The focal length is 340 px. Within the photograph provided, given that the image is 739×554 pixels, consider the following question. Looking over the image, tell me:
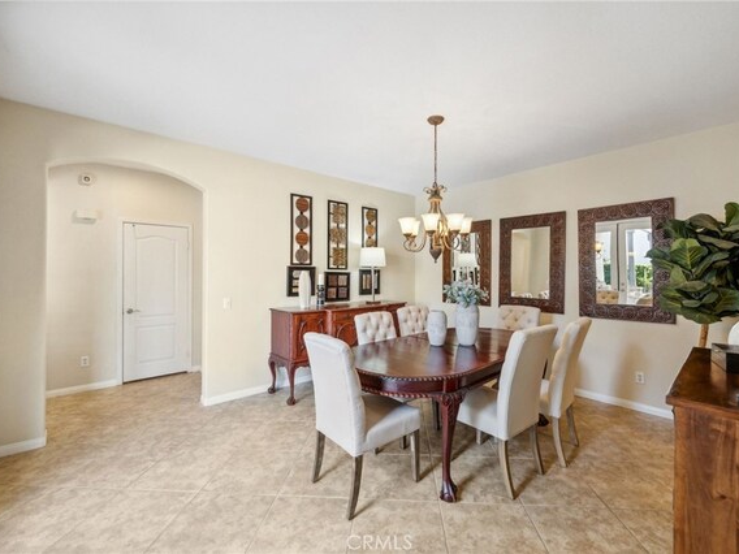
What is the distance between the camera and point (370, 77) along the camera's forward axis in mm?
2223

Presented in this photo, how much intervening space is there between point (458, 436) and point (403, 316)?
122 cm

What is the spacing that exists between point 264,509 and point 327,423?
571 mm

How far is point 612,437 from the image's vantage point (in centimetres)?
277

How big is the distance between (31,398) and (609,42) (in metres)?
4.56

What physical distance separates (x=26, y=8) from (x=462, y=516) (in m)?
3.45

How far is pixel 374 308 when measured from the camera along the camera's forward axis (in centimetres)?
419

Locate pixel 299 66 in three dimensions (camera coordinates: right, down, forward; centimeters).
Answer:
(-43, -130, 213)

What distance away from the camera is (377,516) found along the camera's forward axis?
190 cm

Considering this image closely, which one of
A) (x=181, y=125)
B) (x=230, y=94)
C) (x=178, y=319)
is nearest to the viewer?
(x=230, y=94)

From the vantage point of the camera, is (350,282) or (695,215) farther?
(350,282)

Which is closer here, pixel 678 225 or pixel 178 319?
pixel 678 225

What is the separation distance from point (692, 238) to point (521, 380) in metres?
1.76

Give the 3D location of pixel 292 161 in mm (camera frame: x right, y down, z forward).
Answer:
(-880, -1322, 3948)

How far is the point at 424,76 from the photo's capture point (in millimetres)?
2189

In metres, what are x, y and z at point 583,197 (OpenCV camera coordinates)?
(2.33, -0.87, 3.65)

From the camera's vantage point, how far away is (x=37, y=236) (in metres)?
2.70

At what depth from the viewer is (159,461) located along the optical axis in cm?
251

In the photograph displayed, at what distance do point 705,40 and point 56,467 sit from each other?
190 inches

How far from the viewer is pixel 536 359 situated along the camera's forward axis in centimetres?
212

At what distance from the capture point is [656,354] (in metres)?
3.19

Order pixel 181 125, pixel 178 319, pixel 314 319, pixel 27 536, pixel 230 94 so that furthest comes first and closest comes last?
pixel 178 319 → pixel 314 319 → pixel 181 125 → pixel 230 94 → pixel 27 536

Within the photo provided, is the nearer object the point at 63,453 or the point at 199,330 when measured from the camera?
the point at 63,453
